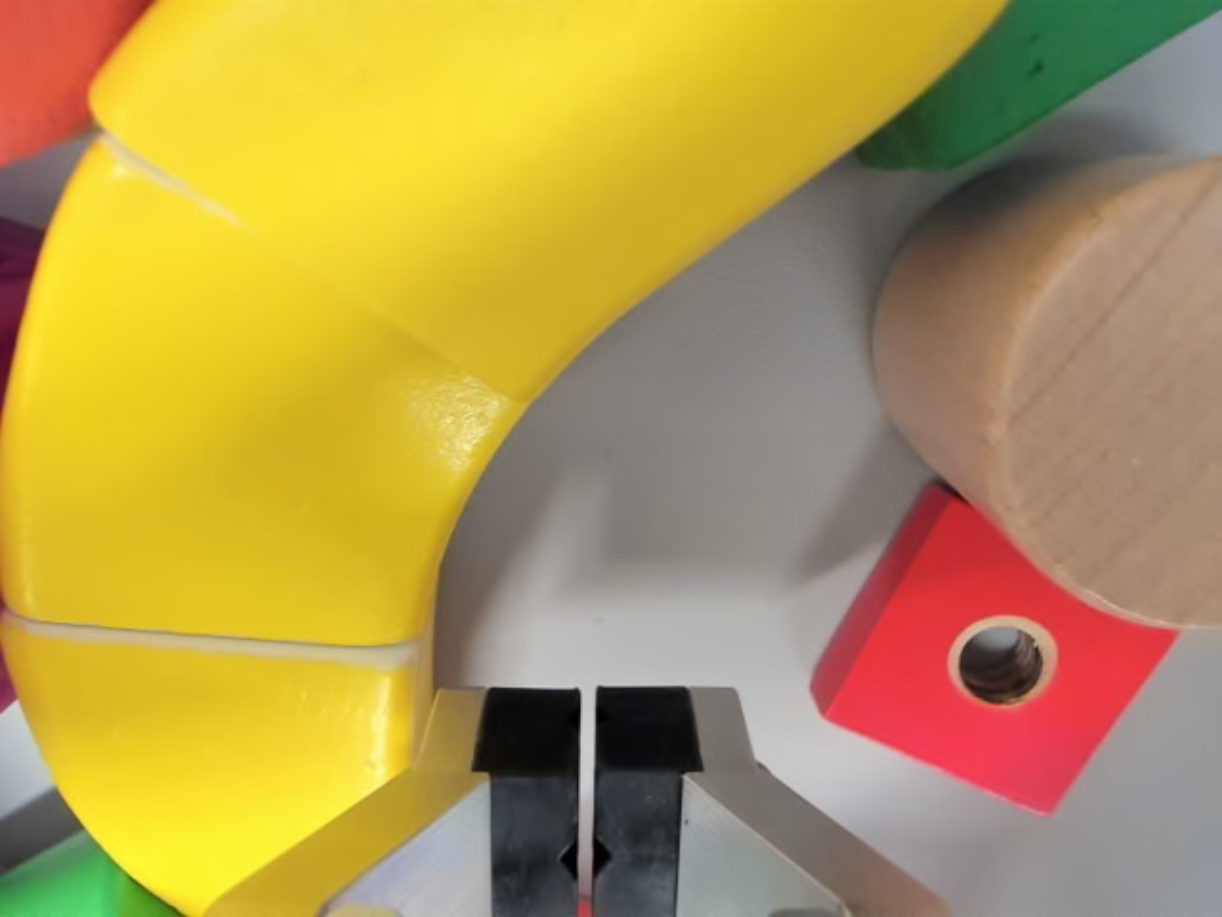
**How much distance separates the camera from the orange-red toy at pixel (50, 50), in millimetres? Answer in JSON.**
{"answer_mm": 67}

